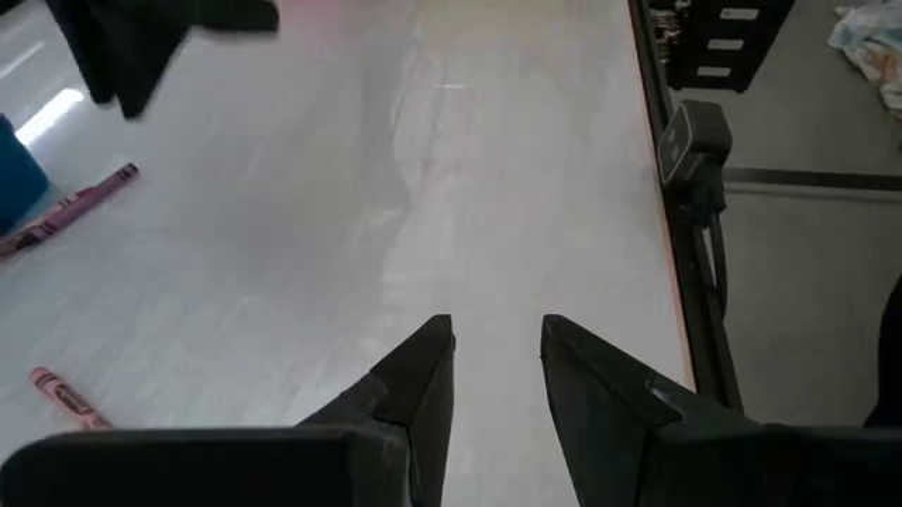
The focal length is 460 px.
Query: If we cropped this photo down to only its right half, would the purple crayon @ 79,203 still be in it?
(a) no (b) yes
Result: a
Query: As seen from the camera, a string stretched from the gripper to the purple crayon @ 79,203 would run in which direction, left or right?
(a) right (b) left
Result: b
